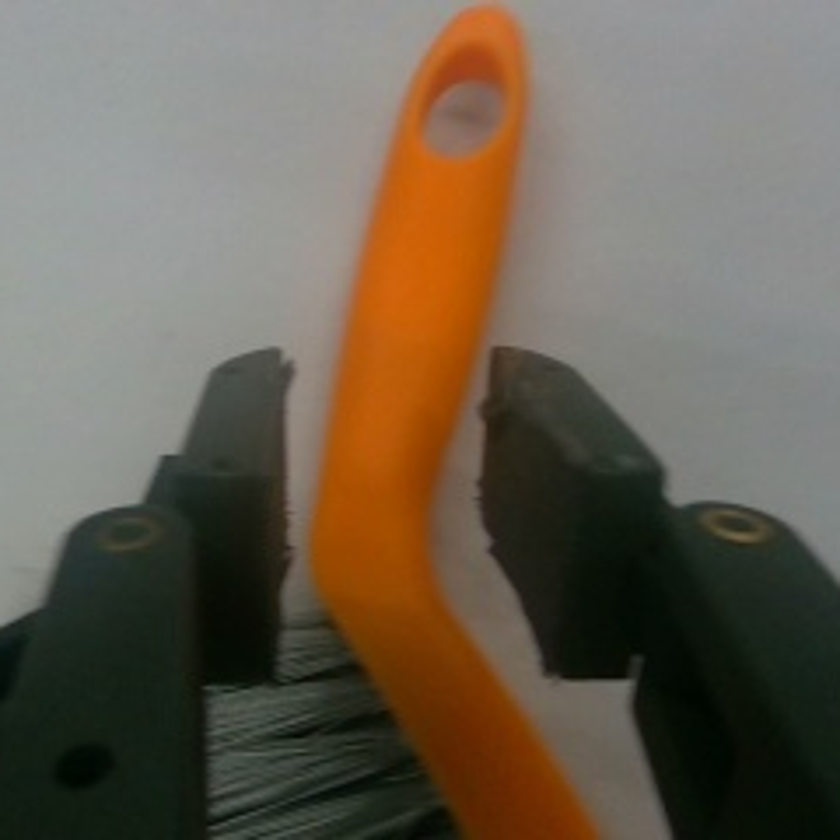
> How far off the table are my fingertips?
~0.025 meters.
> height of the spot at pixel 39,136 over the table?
~0.000 meters.
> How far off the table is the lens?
~0.135 meters.
